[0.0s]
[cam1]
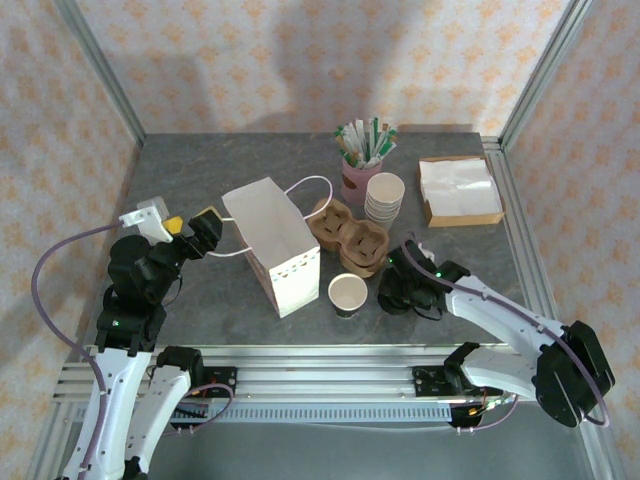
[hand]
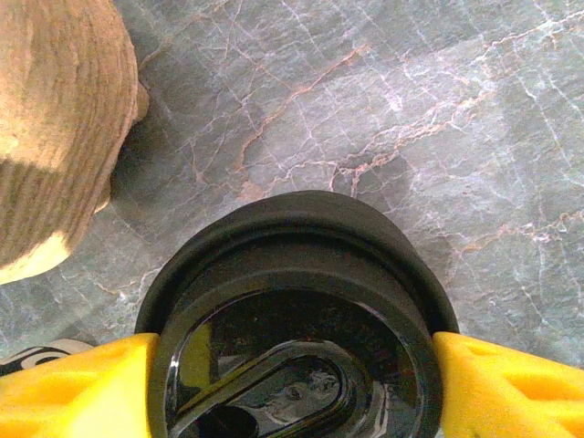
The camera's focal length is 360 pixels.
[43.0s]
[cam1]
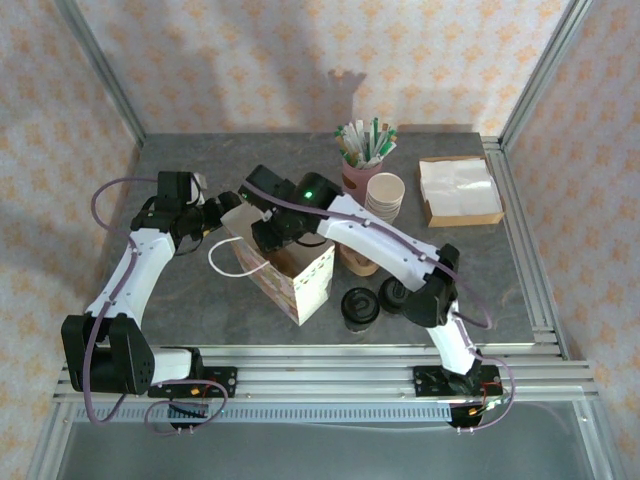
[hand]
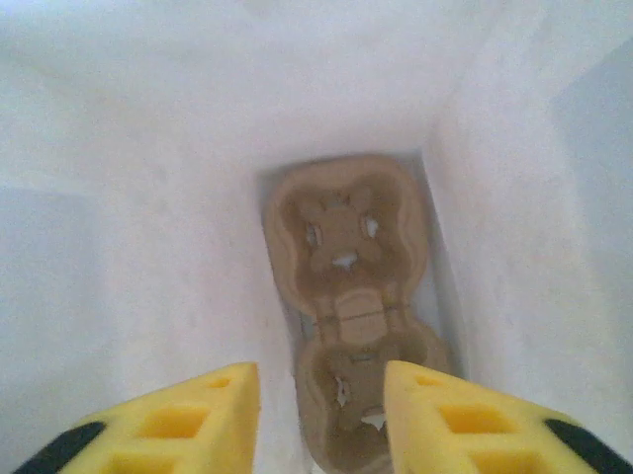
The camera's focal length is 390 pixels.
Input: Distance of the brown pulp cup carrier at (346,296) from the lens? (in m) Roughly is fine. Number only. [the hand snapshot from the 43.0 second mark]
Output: 0.27
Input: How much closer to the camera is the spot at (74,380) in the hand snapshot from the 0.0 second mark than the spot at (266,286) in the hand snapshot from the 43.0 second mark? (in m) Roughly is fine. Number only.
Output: 0.17
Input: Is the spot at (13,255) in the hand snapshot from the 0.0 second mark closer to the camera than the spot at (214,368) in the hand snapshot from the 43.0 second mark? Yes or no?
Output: yes
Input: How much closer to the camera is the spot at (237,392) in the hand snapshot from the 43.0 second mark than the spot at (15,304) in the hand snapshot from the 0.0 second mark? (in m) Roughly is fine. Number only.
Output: 0.10
